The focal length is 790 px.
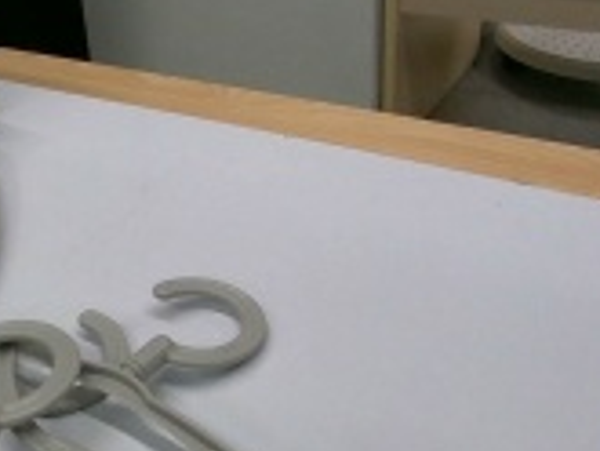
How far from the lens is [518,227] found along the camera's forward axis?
1.423 feet

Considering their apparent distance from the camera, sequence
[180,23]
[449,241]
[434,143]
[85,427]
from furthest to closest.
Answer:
[180,23] > [434,143] > [449,241] > [85,427]

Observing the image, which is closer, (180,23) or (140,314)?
(140,314)

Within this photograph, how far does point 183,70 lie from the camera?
178.9 cm

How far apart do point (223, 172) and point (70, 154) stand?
0.11 metres

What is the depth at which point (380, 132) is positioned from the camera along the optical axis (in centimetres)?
56.4

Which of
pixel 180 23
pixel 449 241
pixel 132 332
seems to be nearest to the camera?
pixel 132 332

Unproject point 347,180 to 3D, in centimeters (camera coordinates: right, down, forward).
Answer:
(2.6, -2.7, 48.3)

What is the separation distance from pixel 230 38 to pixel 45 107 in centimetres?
114.5

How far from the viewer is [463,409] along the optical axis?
0.33m

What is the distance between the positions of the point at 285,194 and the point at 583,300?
6.84 inches

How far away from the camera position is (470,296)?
15.24 inches

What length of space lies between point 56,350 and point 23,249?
112 millimetres

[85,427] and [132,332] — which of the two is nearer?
[85,427]

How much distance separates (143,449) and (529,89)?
1779 millimetres

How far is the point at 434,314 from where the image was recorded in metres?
0.38

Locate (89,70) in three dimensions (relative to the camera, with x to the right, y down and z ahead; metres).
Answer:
(-0.185, -0.135, 0.680)

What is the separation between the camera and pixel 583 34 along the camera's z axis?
1.92 metres

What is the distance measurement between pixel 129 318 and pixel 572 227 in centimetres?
23.4

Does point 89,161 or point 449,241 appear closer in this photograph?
point 449,241

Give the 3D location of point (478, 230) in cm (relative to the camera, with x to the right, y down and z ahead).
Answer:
(9.2, 0.3, 43.3)

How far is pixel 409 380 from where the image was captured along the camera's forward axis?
1.119ft

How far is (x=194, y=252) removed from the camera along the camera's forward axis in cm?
42.6
